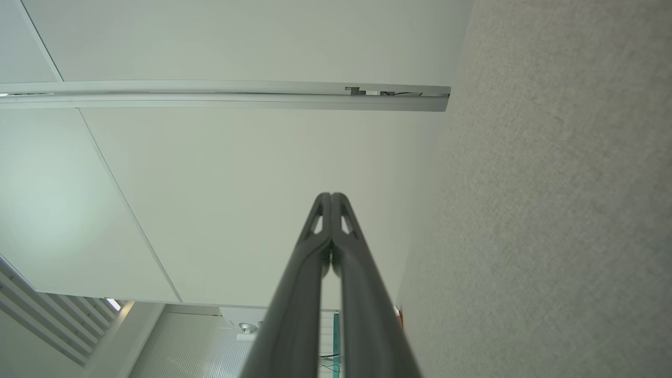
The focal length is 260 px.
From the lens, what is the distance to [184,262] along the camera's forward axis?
1076 millimetres

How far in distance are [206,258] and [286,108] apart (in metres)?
0.747

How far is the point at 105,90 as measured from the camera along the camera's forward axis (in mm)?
661

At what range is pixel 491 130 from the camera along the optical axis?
237 millimetres

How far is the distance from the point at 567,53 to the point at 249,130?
67.5 cm

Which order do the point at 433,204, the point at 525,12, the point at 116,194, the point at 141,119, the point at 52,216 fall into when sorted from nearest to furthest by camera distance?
1. the point at 525,12
2. the point at 433,204
3. the point at 141,119
4. the point at 116,194
5. the point at 52,216

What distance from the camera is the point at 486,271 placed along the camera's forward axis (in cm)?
23.3

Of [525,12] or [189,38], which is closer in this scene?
[525,12]

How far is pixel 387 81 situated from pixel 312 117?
20.7 centimetres

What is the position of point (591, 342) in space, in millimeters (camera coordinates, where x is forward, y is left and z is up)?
(135, -145, -88)

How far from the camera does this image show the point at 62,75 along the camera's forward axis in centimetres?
63.1

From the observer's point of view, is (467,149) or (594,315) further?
(467,149)

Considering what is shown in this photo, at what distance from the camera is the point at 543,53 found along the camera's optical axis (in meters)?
0.175

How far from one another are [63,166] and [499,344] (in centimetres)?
123.2

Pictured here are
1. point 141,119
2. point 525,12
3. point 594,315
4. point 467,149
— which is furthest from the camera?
point 141,119

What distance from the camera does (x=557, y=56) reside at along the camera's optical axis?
16.3 cm

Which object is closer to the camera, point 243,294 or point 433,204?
point 433,204

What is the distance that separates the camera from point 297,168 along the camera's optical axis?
0.773 m

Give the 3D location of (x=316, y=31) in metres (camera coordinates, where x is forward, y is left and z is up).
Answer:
(0.557, 0.038, 0.338)

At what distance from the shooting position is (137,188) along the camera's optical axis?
2.788ft

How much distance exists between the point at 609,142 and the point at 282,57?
599mm

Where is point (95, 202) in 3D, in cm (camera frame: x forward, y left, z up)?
(90.8, 87.3, -6.1)

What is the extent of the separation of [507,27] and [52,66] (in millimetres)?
993
